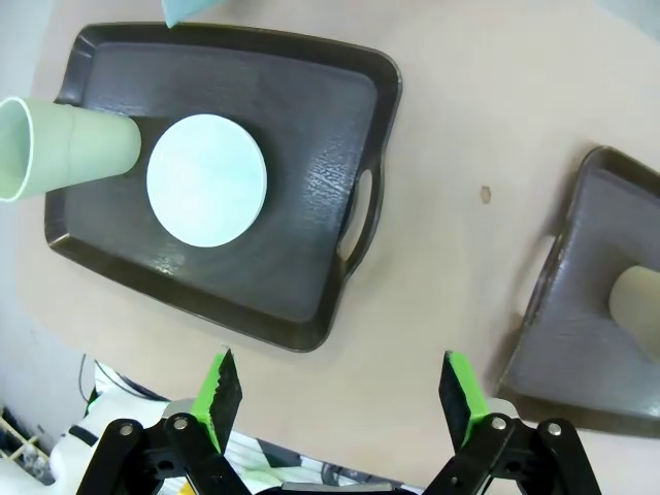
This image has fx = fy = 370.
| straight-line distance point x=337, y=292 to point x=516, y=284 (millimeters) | 172 |
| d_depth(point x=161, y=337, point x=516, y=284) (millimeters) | 87 |
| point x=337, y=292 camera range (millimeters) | 342 |
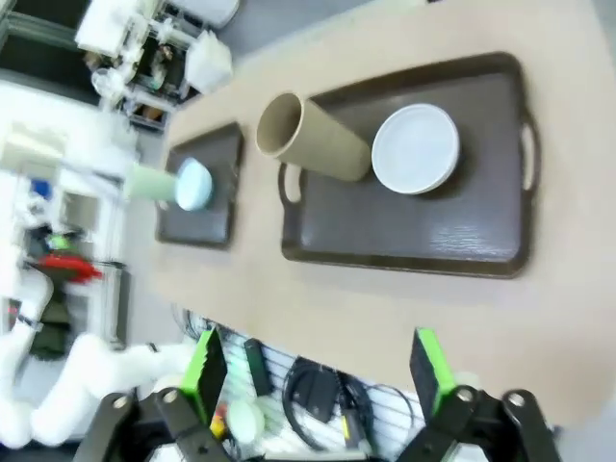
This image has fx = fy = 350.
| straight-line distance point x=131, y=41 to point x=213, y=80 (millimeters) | 811 |
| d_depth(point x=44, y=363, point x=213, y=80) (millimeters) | 409 |
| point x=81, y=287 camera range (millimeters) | 3455 |
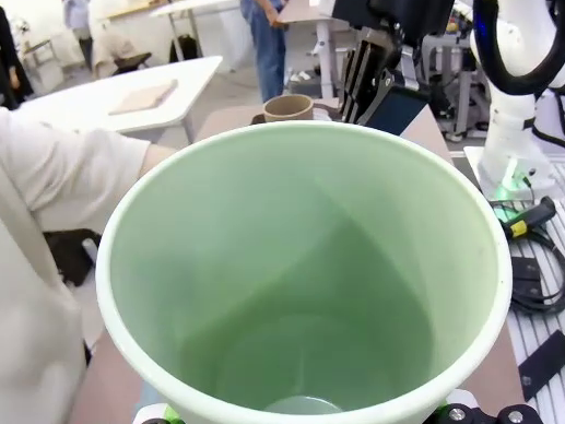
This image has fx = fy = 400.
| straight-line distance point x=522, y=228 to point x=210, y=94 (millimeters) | 3259 |
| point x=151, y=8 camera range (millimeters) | 3673 |
